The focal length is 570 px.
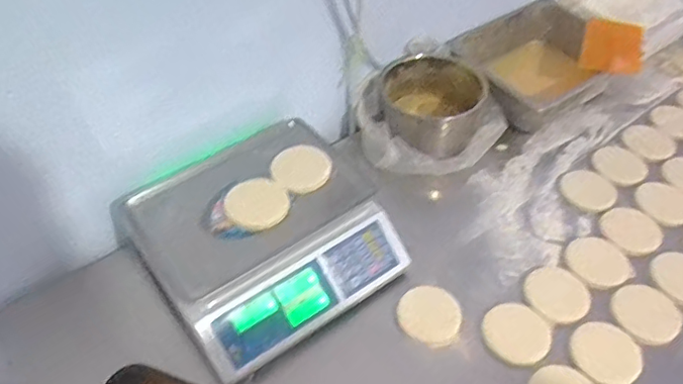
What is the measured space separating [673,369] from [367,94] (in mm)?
677

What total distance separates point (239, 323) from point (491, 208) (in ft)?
1.579

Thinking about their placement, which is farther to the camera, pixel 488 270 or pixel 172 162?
pixel 172 162

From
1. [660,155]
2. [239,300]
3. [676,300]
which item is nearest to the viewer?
[239,300]

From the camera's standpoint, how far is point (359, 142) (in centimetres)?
113.1

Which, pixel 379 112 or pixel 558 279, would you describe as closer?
pixel 558 279

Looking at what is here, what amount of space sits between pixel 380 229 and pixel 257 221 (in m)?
0.191

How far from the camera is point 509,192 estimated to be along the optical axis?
102.8 cm

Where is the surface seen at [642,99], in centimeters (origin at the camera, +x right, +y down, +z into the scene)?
(63.2, -19.4, 120.1)

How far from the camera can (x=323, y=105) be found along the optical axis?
1.091 metres

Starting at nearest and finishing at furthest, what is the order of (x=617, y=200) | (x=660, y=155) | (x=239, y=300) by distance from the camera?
(x=239, y=300) < (x=617, y=200) < (x=660, y=155)

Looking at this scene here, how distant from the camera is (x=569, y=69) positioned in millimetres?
1278

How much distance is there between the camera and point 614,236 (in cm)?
96.1

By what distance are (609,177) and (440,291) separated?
1.447 feet

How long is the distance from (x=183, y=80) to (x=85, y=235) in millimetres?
330

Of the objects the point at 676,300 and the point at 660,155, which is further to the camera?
the point at 660,155

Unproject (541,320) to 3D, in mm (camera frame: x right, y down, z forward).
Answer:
(298, 192, 853)

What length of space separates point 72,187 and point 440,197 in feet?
2.151

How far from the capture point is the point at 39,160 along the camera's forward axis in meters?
0.993

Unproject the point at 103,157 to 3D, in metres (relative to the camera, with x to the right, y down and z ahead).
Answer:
(-0.430, -0.063, 1.038)

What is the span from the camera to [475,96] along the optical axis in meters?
1.150

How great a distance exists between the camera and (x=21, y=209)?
39.86 inches

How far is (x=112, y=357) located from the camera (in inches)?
44.05
